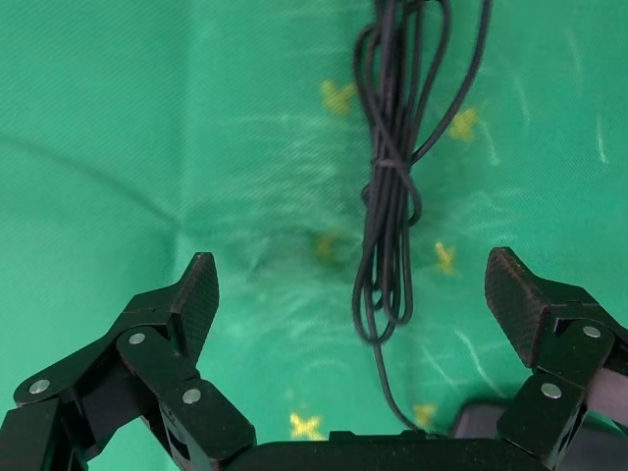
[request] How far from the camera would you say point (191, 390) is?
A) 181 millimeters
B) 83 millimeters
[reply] B)
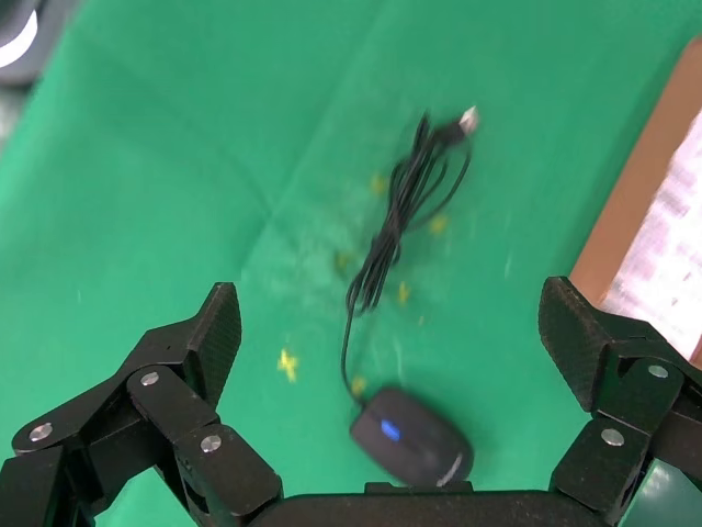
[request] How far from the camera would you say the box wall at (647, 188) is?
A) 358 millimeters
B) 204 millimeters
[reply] A)
